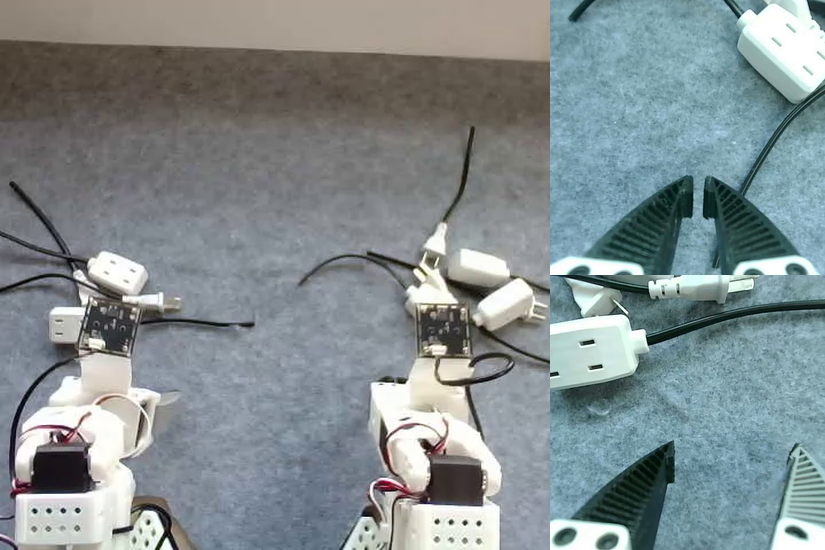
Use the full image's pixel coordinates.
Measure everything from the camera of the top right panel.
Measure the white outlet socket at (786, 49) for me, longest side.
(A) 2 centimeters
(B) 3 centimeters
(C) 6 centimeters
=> C
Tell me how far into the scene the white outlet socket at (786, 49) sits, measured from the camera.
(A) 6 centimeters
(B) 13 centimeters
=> B
